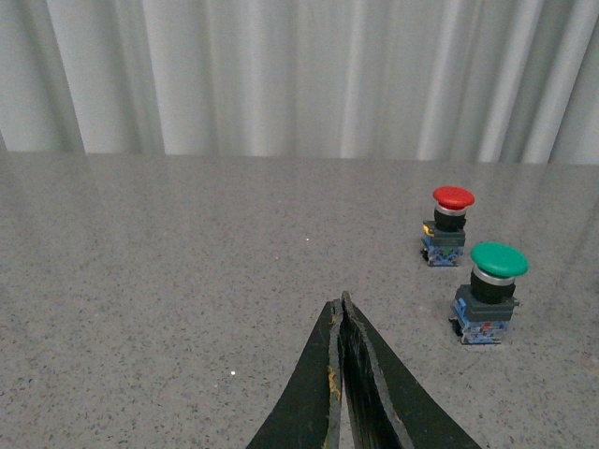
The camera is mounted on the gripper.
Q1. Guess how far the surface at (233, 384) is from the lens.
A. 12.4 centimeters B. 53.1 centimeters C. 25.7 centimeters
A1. C

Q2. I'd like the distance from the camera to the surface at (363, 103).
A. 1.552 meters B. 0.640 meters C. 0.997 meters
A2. B

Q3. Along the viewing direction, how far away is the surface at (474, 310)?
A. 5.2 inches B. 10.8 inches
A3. B

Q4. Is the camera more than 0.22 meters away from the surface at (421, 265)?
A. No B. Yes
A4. B

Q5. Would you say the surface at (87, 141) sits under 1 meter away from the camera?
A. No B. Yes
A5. B

